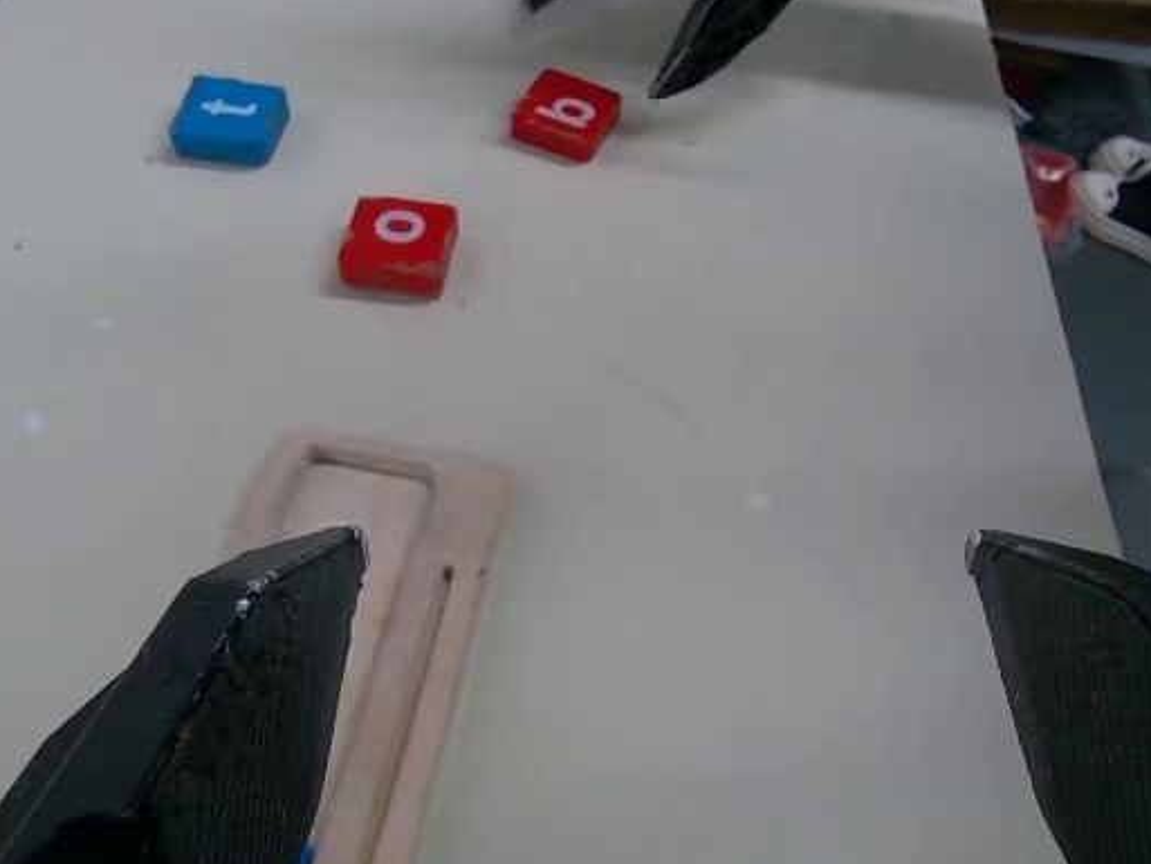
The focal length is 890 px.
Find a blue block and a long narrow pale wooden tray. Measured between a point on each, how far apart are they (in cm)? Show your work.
Blue block: pixel (232, 122), depth ≈ 26.6 cm
Long narrow pale wooden tray: pixel (425, 510), depth ≈ 20.6 cm
Offset in the image plane ≈ 13.6 cm
Depth offset = 26.6 − 20.6 = 6.0 cm
Distance = √(offset in the image plane² + depth offset²) = √(13.6² + 6.0²) = 14.9 cm
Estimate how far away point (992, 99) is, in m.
0.339
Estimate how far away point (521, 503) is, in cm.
21.2
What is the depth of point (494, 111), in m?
0.292
